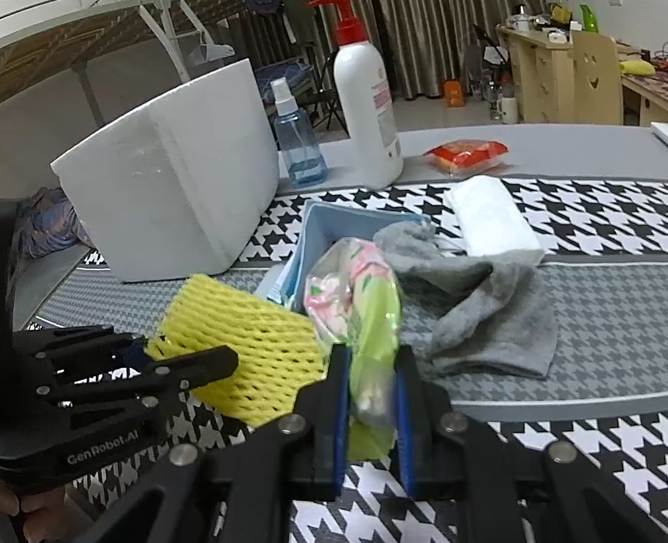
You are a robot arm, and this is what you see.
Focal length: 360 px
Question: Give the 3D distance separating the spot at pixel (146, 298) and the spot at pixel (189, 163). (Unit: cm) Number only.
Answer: 14.5

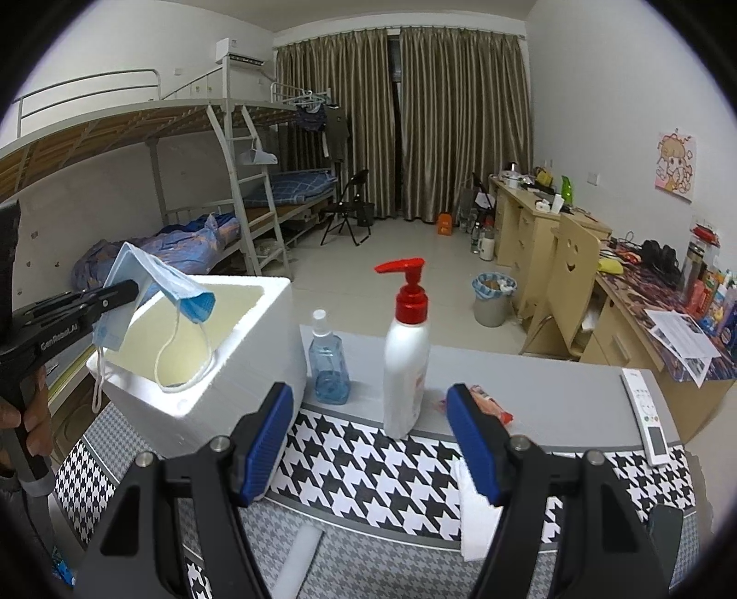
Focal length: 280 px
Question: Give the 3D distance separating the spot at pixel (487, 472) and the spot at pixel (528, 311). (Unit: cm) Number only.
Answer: 181.1

